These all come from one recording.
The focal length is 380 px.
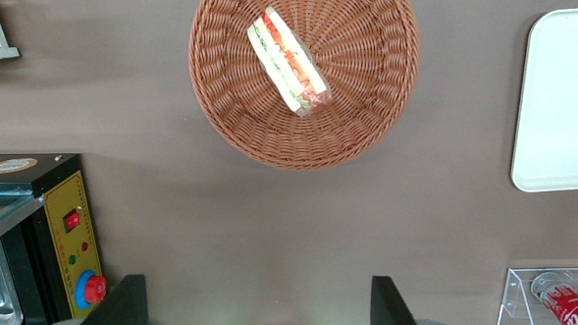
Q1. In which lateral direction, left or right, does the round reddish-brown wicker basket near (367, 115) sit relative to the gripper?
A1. It's right for the round reddish-brown wicker basket near (367, 115).

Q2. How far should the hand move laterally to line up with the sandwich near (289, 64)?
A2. From here, 0.012m to the right.

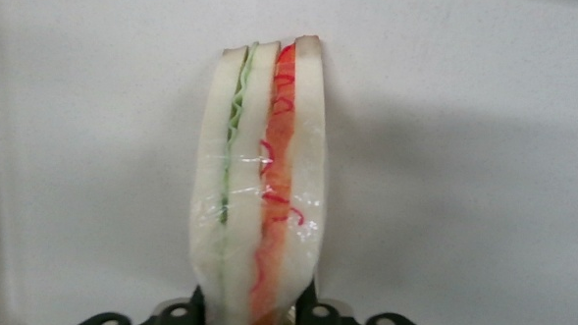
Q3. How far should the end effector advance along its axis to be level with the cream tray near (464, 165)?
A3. 0.035m from the fingertips.

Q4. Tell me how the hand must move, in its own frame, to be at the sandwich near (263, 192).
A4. Go 0.003m to the right, 0.047m up and 0.032m back.

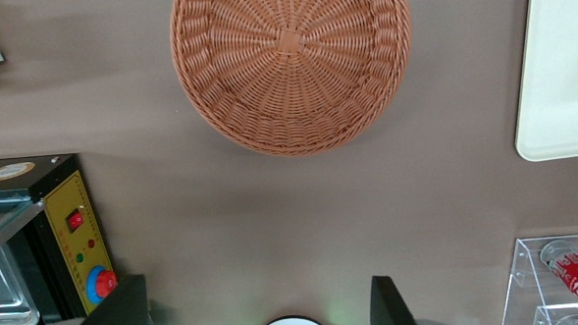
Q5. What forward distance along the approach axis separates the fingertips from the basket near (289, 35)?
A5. 0.371m along the approach axis.

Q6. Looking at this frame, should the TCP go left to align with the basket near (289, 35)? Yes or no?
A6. No.

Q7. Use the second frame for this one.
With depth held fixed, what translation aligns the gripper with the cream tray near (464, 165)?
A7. Shift 0.100m to the right and 0.044m up.

